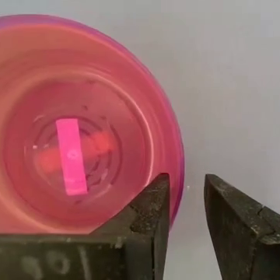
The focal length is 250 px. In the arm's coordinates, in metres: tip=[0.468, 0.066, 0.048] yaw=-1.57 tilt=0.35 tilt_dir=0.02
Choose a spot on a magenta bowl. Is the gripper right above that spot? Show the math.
Magenta bowl: at (45, 132)
Where the gripper would land: (182, 175)
Offset right in the image ≈ -0.071 m
Offset up in the image ≈ 0.023 m
Image right, in the arm's axes = (cos(yaw), sin(yaw)) = (cos(-1.57), sin(-1.57)) = (0.001, -1.000)
Image up, in the arm's axes = (-sin(yaw), cos(yaw)) = (1.000, 0.001)
Move = offset right × image right + offset up × image up = -0.071 × (0.001, -1.000) + 0.023 × (1.000, 0.001) = (0.023, 0.071) m
Goal = tip + move = (0.468, 0.066) + (0.023, 0.071) = (0.491, 0.137) m
Length of the move = √(0.023² + 0.071²) = 0.075 m
Lined up (within 0.02 m)? 0.075 ≥ 0.02, so no
